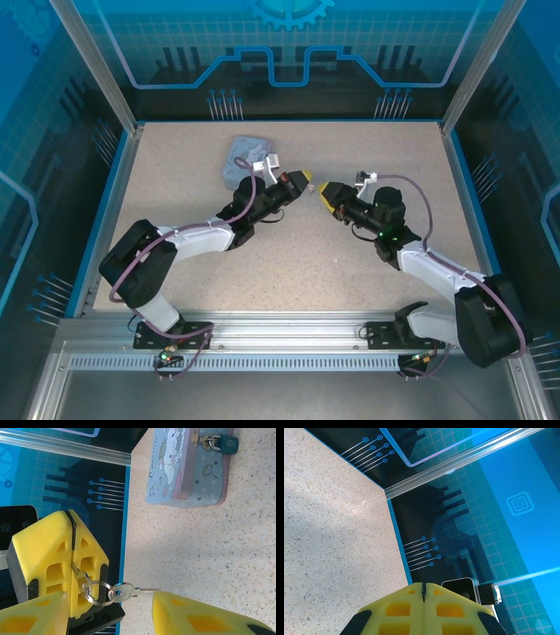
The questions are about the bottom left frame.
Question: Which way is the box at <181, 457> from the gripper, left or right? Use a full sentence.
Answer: For alignment with the box at <181, 457>, the direction of travel is right.

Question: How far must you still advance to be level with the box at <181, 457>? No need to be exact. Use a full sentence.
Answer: The forward distance from the fingertips along the gripper's axis to the box at <181, 457> is 26 cm.

